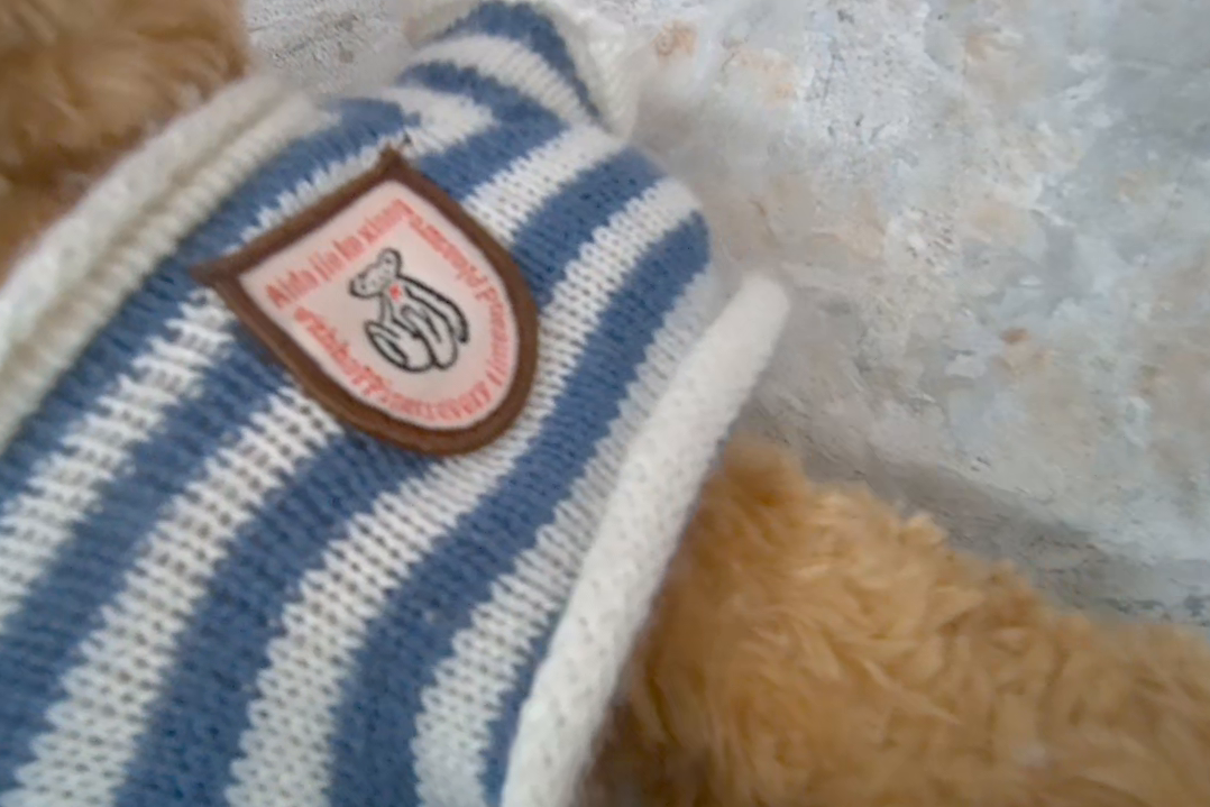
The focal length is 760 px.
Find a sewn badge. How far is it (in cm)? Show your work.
Pixel: (384, 293)
Endpoints: (302, 211), (508, 427)
Size in pixels = √((508 − 302)² + (427 − 211)²) = 298 px
Physical size ≈ 3.7 cm
Distance from the camera = focal length × physical size ÷ size in pixels = 760 × 3.7 ÷ 298 = 9.4 cm
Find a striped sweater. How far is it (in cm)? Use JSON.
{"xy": [78, 742], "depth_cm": 7.7}
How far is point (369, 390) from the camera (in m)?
0.091
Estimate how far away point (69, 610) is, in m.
0.078
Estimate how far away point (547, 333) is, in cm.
10.5
